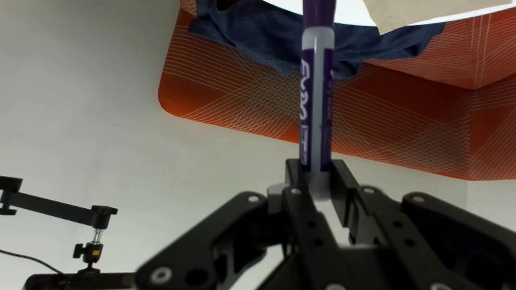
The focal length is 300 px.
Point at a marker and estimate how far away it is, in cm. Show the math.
Location: (317, 104)
Opposite edges: (301, 99), (330, 100)
Apparent size = sqrt((330 - 301)^2 + (100 - 99)^2) = 29 px
Physical size: about 1.6 cm
Depth = focal length * physical size / apparent size = 300 * 1.6 / 29 = 16.6 cm
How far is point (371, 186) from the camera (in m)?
0.132
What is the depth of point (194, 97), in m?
1.055
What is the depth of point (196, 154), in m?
1.159
